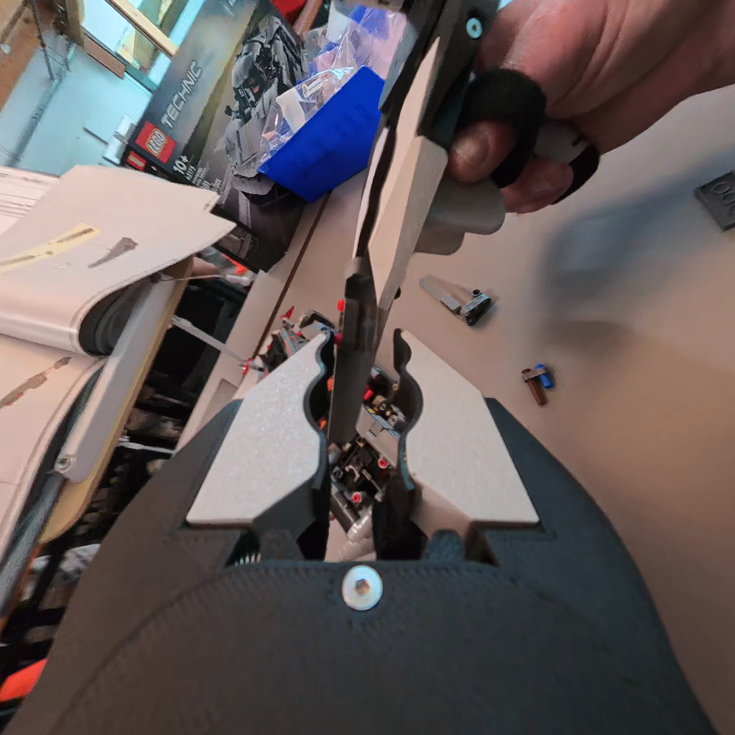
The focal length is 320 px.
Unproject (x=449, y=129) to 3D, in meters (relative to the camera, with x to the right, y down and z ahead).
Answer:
(0.031, -0.089, 0.119)

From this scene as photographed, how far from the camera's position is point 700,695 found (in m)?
0.122

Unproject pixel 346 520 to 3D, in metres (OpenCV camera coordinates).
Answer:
(-0.014, 0.102, 0.213)

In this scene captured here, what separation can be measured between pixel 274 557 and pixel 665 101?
9.19 inches

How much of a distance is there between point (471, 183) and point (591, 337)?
11.9 centimetres

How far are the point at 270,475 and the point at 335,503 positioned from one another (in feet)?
0.547

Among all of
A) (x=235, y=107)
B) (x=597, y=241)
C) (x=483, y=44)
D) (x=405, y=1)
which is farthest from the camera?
(x=235, y=107)

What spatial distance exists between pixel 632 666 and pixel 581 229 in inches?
9.68

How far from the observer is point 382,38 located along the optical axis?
0.433 metres

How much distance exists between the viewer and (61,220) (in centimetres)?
36.5

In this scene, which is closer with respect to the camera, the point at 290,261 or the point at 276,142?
the point at 276,142

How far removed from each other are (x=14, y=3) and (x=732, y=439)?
7412 millimetres

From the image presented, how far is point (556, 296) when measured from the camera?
0.214 metres

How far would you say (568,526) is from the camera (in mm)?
62

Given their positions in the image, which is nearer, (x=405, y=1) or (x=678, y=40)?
(x=678, y=40)

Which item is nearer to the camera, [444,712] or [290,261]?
[444,712]

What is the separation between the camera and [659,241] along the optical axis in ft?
0.604

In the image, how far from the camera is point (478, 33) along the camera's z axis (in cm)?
11.1

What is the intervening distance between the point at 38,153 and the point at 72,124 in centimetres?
67.6

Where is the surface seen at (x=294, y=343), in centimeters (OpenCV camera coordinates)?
(-7.5, -2.4, 32.2)

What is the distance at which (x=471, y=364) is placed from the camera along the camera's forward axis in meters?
0.240

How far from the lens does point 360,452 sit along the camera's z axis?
0.239 metres

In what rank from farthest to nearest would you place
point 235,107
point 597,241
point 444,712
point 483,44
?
1. point 235,107
2. point 597,241
3. point 483,44
4. point 444,712
